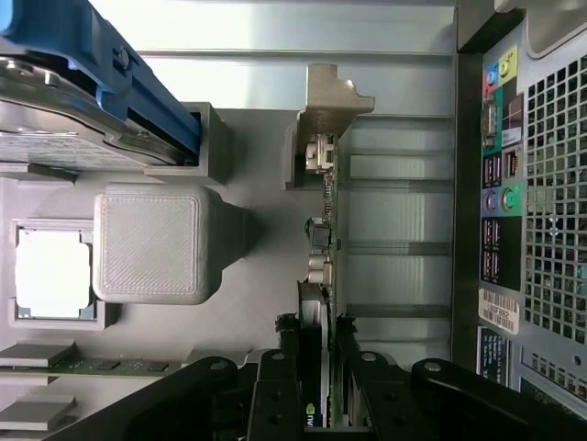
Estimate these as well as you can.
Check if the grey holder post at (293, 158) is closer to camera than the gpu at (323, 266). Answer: no
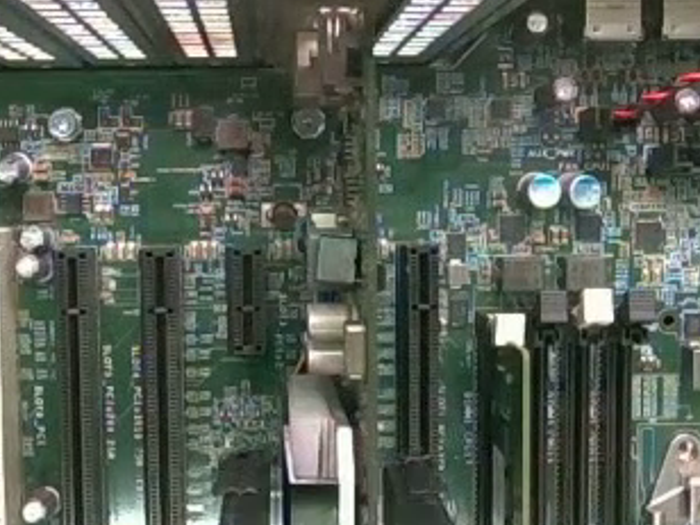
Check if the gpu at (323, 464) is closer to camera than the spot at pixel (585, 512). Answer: yes
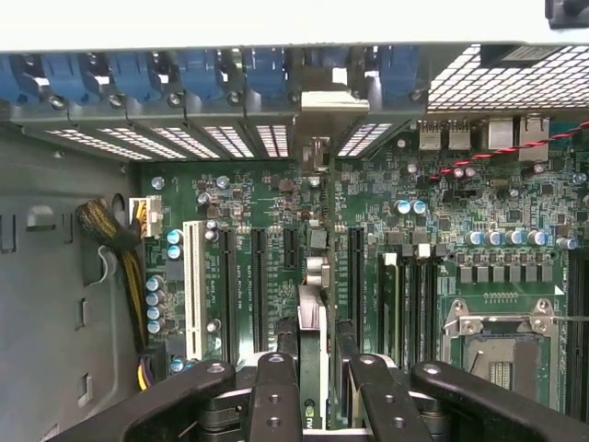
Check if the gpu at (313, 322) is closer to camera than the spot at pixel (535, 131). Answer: yes
